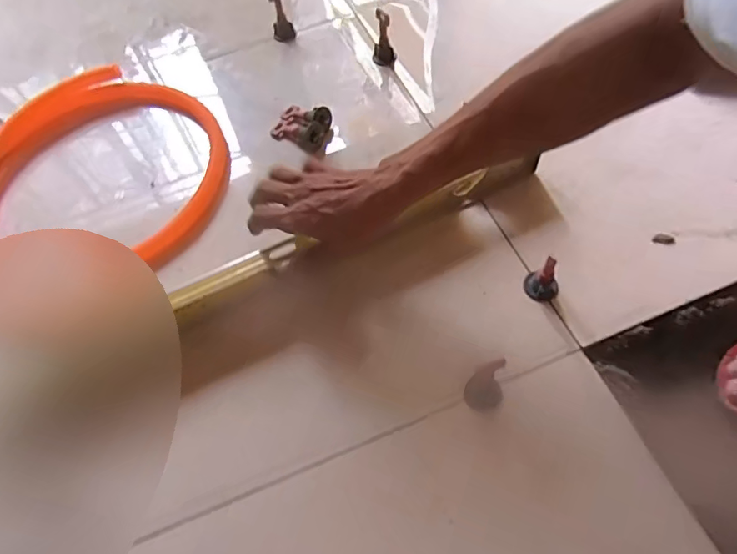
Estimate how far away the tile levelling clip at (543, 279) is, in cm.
48.8
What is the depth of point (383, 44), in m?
0.67
